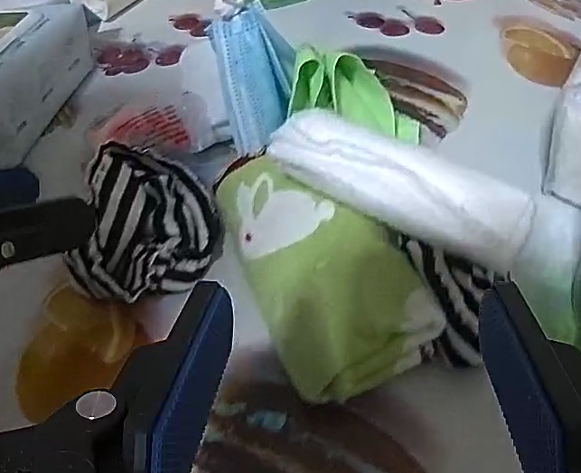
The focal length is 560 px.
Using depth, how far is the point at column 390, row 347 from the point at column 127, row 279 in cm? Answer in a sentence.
Taking depth into account, the point at column 390, row 347 and the point at column 127, row 279 are 10.4 cm apart.
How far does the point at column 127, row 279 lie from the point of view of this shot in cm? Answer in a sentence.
The point at column 127, row 279 lies at roughly 21.5 cm from the camera.
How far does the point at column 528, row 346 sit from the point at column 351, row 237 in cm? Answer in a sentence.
distance from the point at column 351, row 237 to the point at column 528, row 346 is roughly 12.1 cm
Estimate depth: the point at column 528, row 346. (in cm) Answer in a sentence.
The point at column 528, row 346 appears at a camera distance of 9.2 cm.
